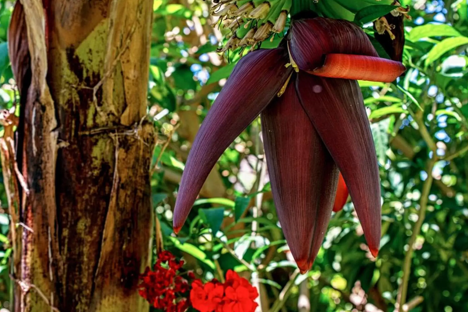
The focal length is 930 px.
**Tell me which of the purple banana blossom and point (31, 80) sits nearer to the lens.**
The purple banana blossom

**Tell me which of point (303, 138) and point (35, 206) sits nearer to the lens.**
Point (303, 138)

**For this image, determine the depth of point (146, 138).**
Around 1.42 m

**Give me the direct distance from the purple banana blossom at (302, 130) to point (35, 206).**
Around 0.51 m

